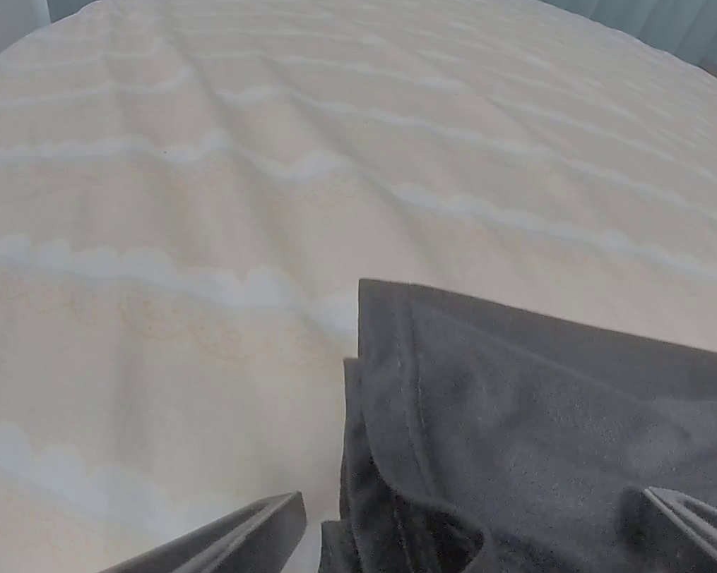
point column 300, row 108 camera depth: 0.219 metres
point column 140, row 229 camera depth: 0.154 metres
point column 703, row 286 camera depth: 0.152 metres
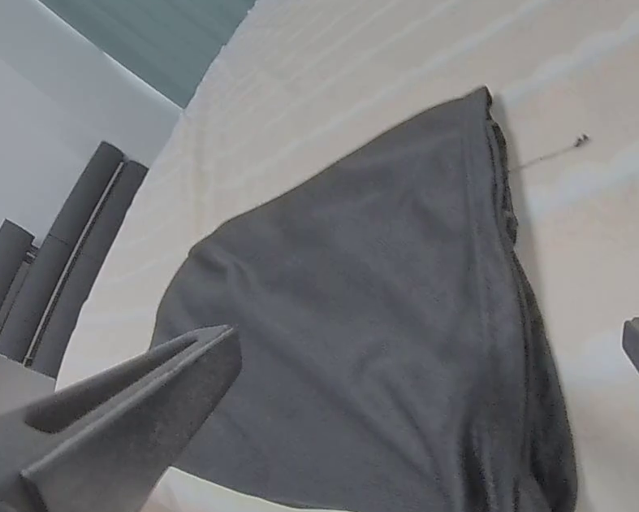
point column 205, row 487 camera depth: 0.293 metres
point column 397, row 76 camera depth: 0.318 metres
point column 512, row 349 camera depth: 0.141 metres
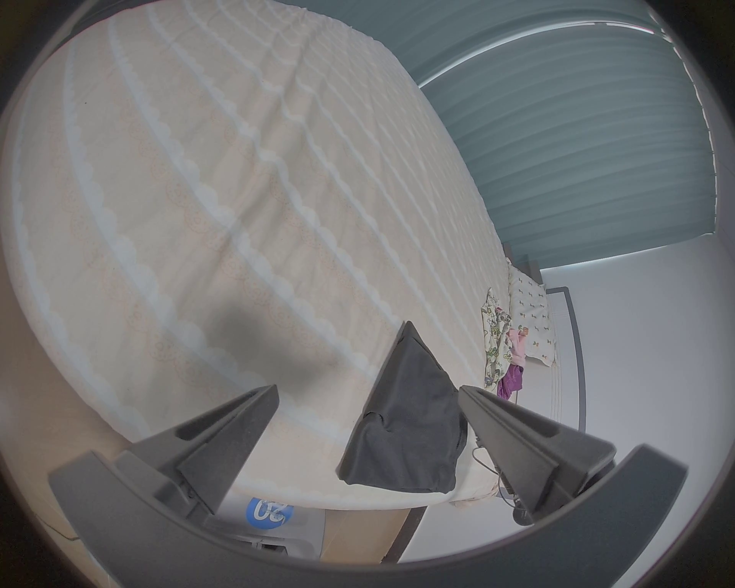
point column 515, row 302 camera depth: 1.071 metres
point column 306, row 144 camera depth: 0.197 metres
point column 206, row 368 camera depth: 0.111 metres
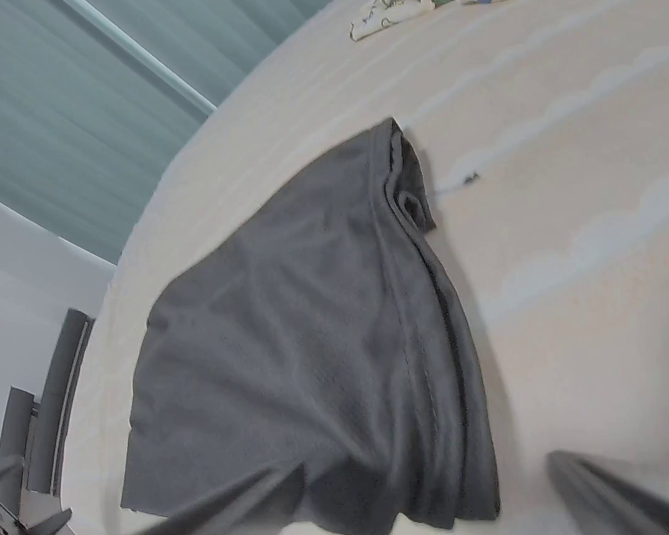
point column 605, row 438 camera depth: 0.060 metres
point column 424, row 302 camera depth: 0.110 metres
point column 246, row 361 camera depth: 0.176 metres
